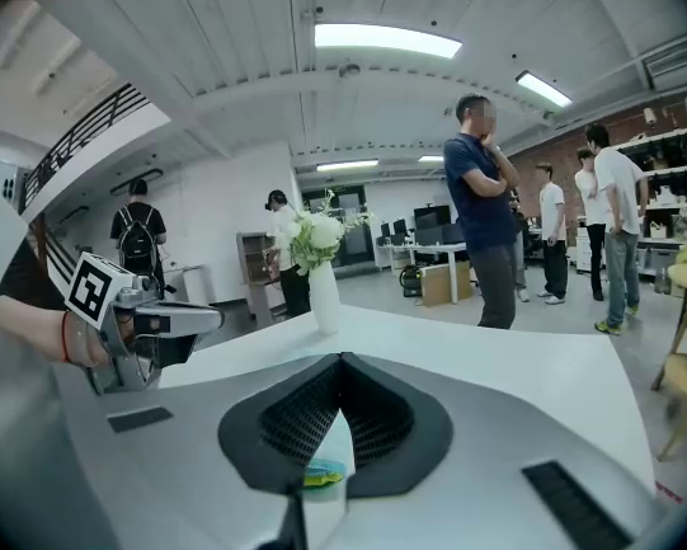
| point x=418, y=153 or point x=184, y=381 in front | Point x=184, y=381 |
| nearer item, point x=370, y=128 vs point x=297, y=372 | Point x=297, y=372 |
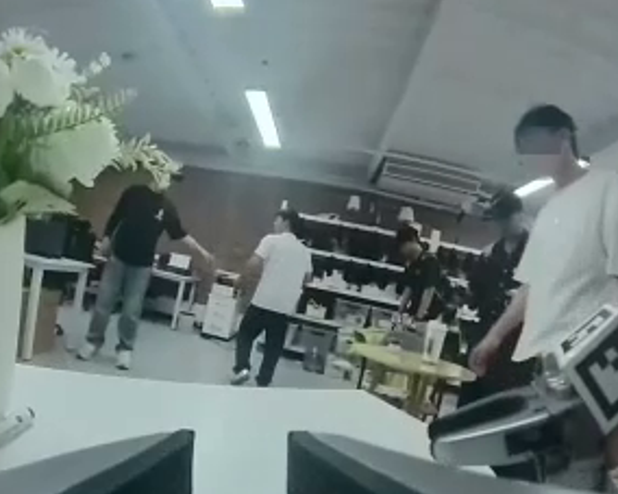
| point x=351, y=196 or point x=364, y=436 in front | Point x=364, y=436 |
| nearer item, point x=192, y=120 vs point x=133, y=233 | Point x=133, y=233 |
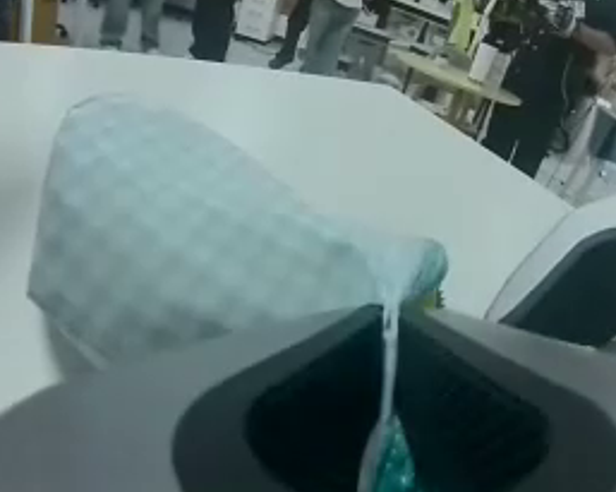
| point x=173, y=104 or point x=444, y=330 in front | Point x=444, y=330 |
| nearer item, point x=468, y=241 vs point x=243, y=92 | Point x=468, y=241 |
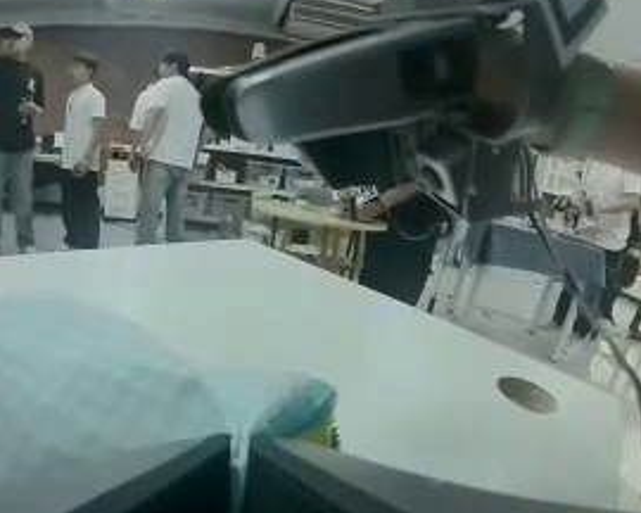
| point x=210, y=416 or point x=497, y=290 in front | Point x=210, y=416 |
| nearer item, point x=269, y=257 vs point x=307, y=5 | Point x=269, y=257 |
